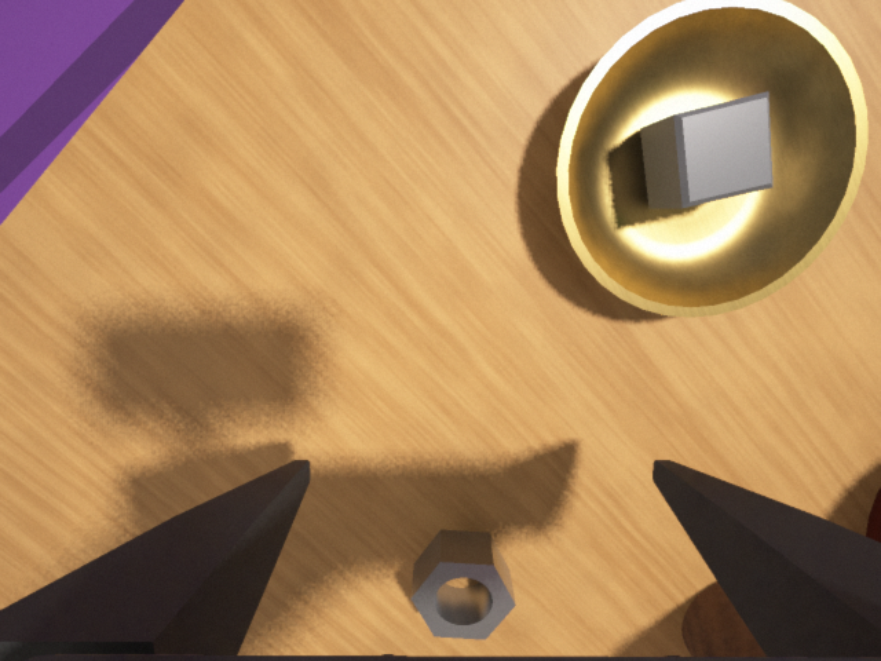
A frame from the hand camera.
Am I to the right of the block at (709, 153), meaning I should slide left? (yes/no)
no

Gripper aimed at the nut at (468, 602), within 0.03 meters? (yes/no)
no

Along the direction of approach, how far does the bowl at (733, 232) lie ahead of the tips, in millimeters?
roughly 25 millimeters

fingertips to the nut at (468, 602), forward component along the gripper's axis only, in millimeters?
roughly 29 millimeters

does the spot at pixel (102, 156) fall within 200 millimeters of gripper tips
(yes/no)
yes

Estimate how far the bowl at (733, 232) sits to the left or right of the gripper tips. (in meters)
0.078 meters right

